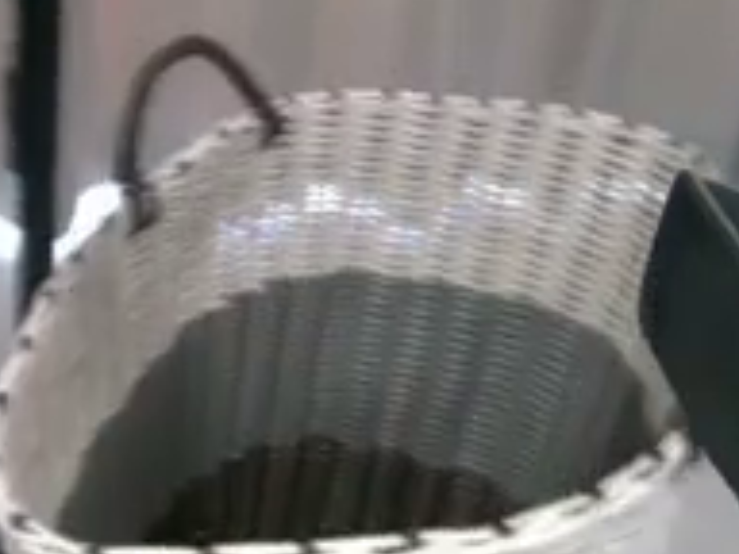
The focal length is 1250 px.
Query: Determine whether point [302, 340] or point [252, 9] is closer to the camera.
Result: Point [302, 340]
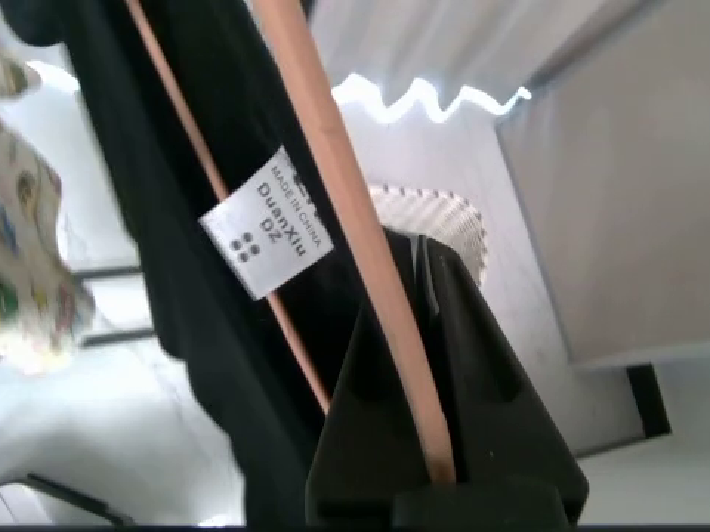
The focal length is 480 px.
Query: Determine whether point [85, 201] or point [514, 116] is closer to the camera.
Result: Point [85, 201]
